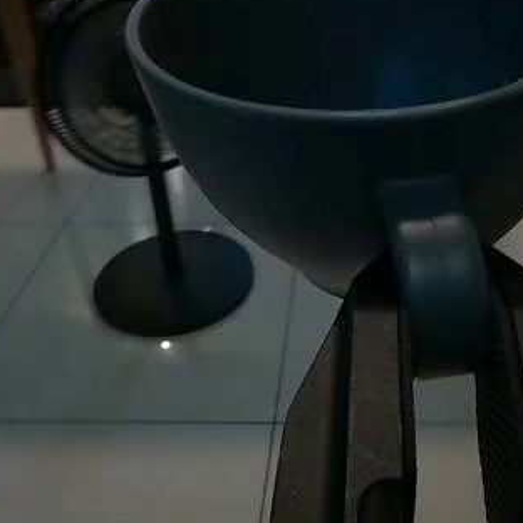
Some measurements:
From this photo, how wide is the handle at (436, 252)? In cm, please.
Looks like 1.1 cm.

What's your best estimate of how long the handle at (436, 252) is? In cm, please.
That's around 2.6 cm.

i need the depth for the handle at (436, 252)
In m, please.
It's 0.086 m away.

